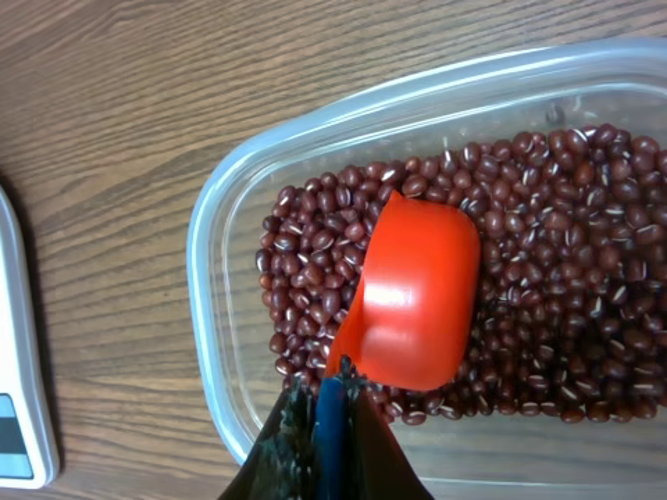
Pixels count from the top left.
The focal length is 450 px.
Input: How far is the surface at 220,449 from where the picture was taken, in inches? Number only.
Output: 9.2
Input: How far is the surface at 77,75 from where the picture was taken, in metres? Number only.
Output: 0.266
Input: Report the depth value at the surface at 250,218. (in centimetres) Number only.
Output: 19.2
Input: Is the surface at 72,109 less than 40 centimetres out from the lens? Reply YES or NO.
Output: YES
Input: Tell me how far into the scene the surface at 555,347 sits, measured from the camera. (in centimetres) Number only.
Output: 14.1
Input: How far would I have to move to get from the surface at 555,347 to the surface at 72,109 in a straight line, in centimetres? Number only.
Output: 28.3
